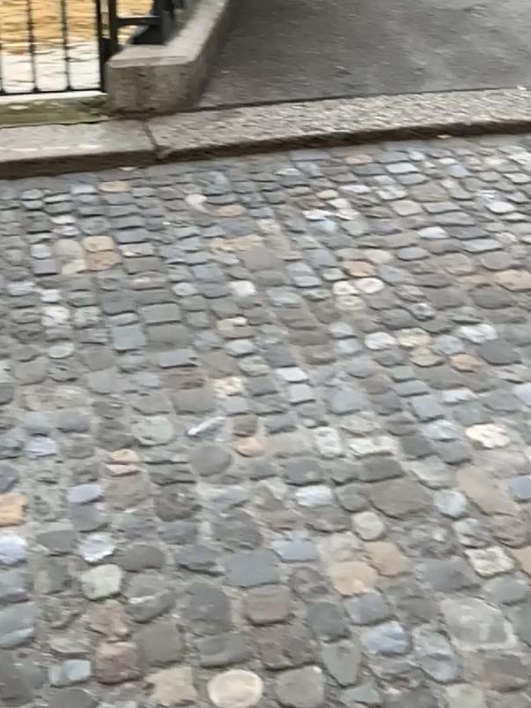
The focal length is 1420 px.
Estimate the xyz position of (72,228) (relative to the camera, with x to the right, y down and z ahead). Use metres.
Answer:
(-0.56, -0.37, 4.11)

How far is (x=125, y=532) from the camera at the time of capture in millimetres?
2683

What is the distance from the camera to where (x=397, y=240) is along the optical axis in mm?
3937

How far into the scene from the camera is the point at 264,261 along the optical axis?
12.6 ft

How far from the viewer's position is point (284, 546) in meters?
2.63

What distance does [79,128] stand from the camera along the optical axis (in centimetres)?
484

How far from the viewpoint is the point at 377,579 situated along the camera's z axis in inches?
99.1

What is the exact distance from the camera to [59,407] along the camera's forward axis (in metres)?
3.13

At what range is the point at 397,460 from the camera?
2877 mm

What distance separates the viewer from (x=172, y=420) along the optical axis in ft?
10.0

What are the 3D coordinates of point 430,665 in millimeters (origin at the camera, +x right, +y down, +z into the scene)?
(264, 493, 2299)
